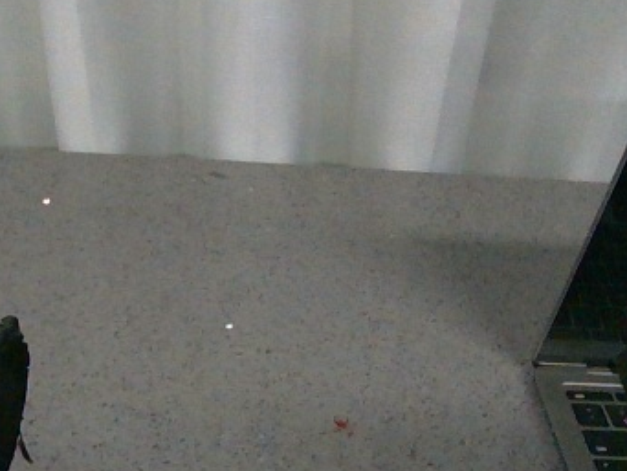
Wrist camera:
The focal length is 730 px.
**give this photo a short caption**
laptop on a speckled grey surface

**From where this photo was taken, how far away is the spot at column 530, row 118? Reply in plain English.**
In camera coordinates, the spot at column 530, row 118 has a depth of 0.674 metres.

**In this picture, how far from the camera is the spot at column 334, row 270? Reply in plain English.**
The distance between the lens and the spot at column 334, row 270 is 0.525 metres.

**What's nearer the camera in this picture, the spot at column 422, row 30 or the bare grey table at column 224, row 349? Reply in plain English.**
Of the spot at column 422, row 30 and the bare grey table at column 224, row 349, nearest the camera position is the bare grey table at column 224, row 349.

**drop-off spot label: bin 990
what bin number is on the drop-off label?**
990

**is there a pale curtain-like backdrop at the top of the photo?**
yes, there is

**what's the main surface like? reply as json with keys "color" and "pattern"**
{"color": "grey", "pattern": "speckled"}

